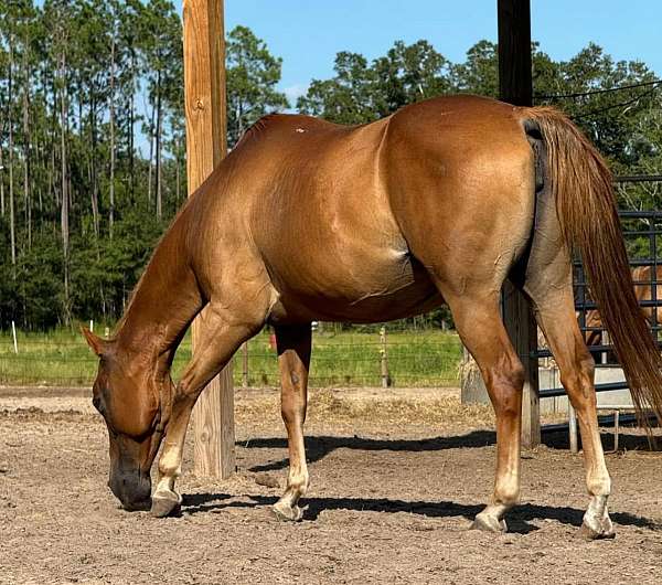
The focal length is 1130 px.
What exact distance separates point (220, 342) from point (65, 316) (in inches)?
1473

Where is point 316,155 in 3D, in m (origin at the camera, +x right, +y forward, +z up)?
(-0.07, 5.43, 0.66)

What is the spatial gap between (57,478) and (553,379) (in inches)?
270

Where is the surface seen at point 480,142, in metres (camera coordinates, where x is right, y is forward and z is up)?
(0.64, 4.84, 0.64)

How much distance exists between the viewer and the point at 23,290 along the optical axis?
40.9 meters

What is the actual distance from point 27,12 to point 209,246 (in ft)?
183

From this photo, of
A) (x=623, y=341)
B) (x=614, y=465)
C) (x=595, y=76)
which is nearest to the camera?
(x=623, y=341)

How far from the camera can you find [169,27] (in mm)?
59688

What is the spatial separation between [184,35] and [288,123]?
1675mm

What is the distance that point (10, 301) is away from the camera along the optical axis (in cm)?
4059

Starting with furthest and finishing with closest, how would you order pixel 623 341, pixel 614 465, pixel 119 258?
pixel 119 258
pixel 614 465
pixel 623 341

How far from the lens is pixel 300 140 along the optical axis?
5742mm

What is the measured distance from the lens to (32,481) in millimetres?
7242

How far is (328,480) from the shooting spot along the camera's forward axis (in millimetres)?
7406

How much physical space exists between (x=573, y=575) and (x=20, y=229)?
54576mm

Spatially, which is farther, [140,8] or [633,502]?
[140,8]

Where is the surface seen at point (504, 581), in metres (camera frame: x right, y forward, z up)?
(0.64, 4.14, -1.06)

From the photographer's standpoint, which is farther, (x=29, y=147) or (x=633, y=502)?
(x=29, y=147)

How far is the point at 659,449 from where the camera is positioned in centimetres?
909

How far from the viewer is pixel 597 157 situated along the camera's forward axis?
5.01 metres

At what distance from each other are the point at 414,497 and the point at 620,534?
1813 millimetres

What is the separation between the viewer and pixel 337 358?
74.1 ft

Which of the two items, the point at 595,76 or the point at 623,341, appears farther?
the point at 595,76
